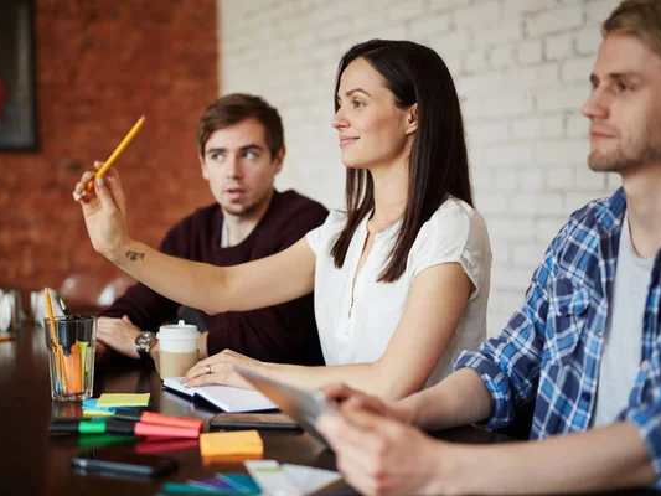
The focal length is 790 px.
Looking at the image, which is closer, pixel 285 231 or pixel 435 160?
pixel 435 160

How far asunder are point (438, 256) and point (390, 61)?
46 centimetres

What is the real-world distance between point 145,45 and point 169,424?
12.8 feet

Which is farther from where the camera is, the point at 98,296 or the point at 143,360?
the point at 98,296

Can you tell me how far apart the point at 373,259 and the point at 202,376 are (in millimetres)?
461

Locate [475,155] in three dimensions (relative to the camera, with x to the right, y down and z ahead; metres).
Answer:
(0.55, -0.35, 3.02)

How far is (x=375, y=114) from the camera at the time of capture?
1686 millimetres

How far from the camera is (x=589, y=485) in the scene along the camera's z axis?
92 cm

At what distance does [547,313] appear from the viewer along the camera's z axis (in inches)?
54.0

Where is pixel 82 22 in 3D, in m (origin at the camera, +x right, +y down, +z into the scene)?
(-1.40, -1.27, 4.46)

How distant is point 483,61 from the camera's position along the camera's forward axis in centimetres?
299

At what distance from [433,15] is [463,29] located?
21 cm

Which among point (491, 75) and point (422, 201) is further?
point (491, 75)

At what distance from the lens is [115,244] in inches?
68.2

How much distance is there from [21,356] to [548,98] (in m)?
1.87

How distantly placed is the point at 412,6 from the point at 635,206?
236 cm

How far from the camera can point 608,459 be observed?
92 cm

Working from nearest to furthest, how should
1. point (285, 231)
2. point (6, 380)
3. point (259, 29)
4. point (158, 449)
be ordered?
point (158, 449), point (6, 380), point (285, 231), point (259, 29)

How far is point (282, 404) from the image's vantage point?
3.57 ft

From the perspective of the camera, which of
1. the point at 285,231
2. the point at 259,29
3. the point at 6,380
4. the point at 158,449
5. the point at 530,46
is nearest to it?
the point at 158,449

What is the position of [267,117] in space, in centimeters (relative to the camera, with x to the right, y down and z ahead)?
(-20, -42, 251)

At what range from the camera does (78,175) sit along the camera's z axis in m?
4.46

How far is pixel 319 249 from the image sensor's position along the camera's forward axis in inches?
73.5
